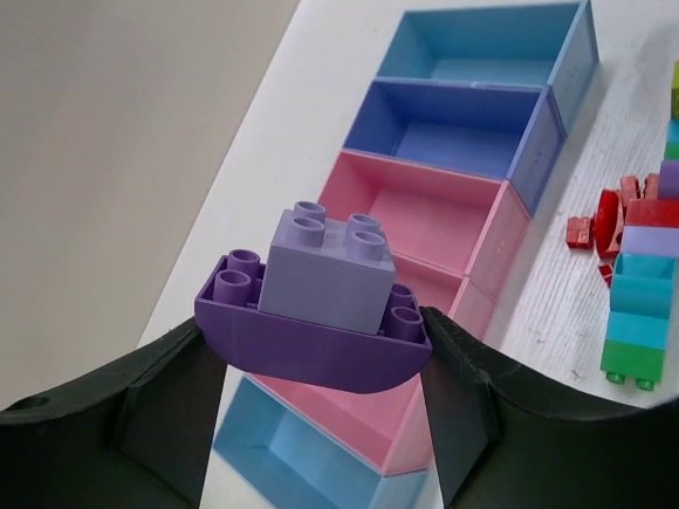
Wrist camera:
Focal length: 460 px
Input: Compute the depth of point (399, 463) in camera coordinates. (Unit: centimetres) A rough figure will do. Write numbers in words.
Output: Thirty-two centimetres.
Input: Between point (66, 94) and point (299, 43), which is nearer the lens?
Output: Point (66, 94).
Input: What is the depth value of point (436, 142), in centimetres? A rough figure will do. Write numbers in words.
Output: Forty-five centimetres.
